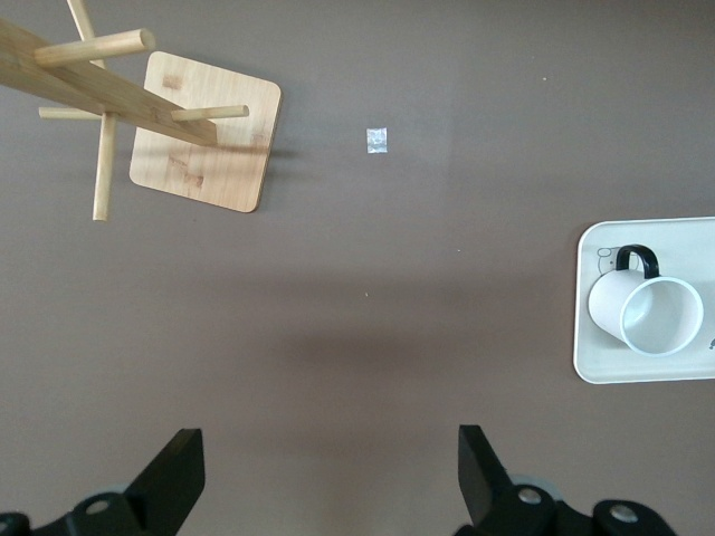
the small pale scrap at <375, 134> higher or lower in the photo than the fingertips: higher
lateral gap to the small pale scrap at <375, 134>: 2.8 cm right
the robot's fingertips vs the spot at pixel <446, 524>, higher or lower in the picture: higher
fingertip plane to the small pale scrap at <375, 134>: 38.9 cm
